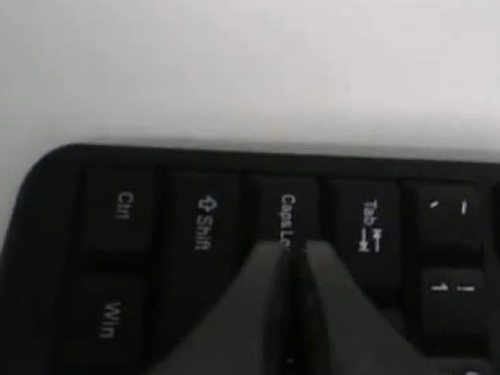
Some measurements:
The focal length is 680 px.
lateral correction for the keyboard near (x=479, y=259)	Right
forward gripper travel left to the keyboard	34 millimeters
